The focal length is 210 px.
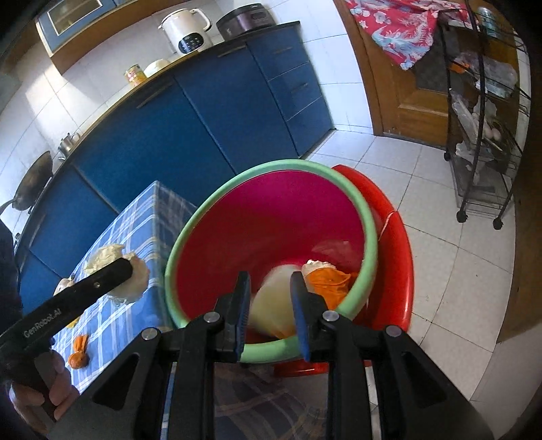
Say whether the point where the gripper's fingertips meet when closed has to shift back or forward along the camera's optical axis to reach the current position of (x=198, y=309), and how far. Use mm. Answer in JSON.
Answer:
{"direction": "forward", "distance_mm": 101}

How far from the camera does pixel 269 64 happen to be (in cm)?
77.8

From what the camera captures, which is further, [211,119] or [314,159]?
[314,159]

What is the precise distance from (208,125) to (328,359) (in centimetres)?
83.8

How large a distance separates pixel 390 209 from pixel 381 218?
0.014 meters

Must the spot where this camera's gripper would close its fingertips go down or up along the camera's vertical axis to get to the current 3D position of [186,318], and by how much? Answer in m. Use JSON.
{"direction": "down", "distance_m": 0.054}

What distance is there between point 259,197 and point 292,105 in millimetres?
884

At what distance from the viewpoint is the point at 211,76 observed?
25.31 inches

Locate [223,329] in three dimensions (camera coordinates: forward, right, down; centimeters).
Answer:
(7.5, -1.8, 4.3)

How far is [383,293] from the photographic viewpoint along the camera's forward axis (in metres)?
0.189

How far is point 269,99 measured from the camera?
86.1 centimetres

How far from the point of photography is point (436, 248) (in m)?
0.563

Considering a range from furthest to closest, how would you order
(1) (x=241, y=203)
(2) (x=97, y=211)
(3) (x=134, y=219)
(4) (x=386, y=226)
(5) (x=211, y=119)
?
(5) (x=211, y=119) > (2) (x=97, y=211) > (3) (x=134, y=219) > (1) (x=241, y=203) > (4) (x=386, y=226)

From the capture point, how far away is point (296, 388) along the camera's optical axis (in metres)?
0.485

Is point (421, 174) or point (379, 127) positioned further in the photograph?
point (379, 127)

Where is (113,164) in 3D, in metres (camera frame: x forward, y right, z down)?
(0.539, -0.528, -0.202)

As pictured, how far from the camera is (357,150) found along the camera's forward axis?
3.446 ft

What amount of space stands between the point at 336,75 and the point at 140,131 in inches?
40.86

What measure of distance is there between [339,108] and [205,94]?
2.759 ft

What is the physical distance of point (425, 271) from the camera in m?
0.543

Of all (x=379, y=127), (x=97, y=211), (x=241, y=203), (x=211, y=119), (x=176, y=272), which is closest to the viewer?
(x=176, y=272)

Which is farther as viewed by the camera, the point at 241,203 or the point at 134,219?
the point at 134,219

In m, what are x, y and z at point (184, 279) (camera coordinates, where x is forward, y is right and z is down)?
(0.241, -0.107, 0.070)

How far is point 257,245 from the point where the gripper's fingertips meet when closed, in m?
0.245

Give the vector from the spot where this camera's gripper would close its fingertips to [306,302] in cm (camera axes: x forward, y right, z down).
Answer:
(-4.1, 1.6, -0.1)

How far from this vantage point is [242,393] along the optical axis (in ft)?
0.653

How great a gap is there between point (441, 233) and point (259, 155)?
0.860 meters
